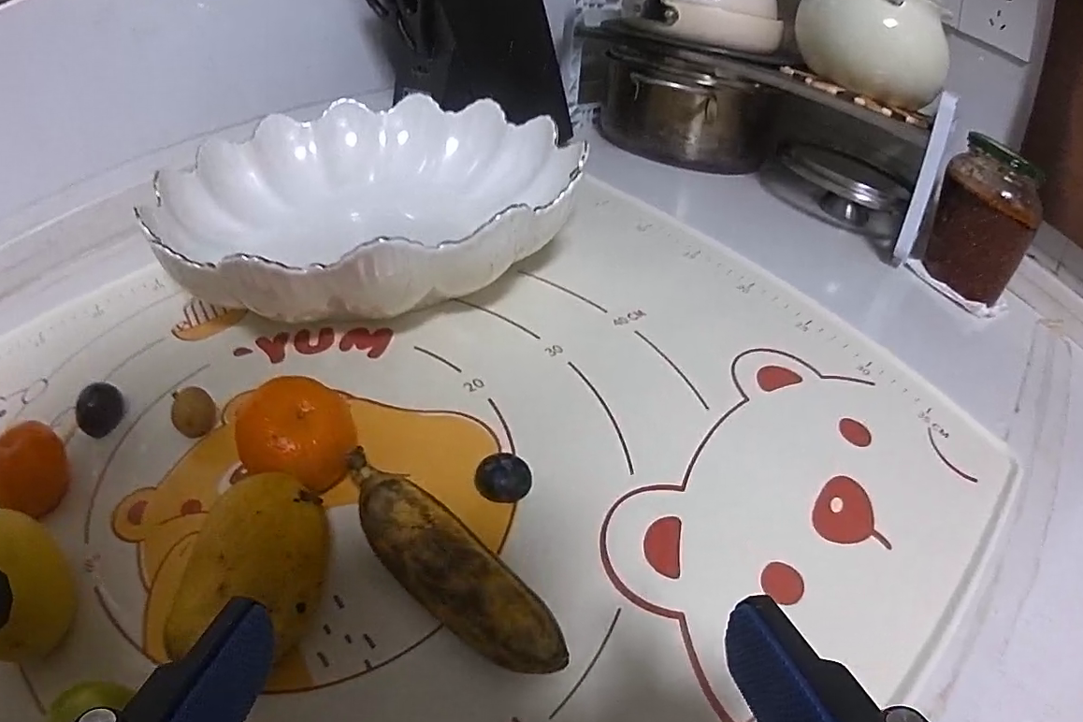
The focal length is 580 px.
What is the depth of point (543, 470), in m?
0.241
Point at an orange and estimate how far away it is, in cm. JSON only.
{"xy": [296, 433], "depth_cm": 20.5}
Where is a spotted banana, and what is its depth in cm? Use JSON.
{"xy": [457, 572], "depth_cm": 17.7}
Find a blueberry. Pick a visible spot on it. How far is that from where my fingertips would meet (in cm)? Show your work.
Where the fingertips would meet: at (503, 593), depth ~ 12.9 cm
Blueberry: at (503, 476), depth ~ 22.3 cm
Ahead = object depth - fingertip depth = 22.3 - 12.9 = 9.4 cm
Right of the fingertips ~ 0.1 cm
Down from the fingertips ~ -2.0 cm
Distance = sqrt(ahead**2 + right**2 + down**2) = sqrt(9.4**2 + 0.1**2 + (-2.0)**2) = 9.6 cm
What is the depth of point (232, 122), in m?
0.429
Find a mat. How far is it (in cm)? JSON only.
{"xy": [911, 587], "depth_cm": 19.6}
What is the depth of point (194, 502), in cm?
22.2
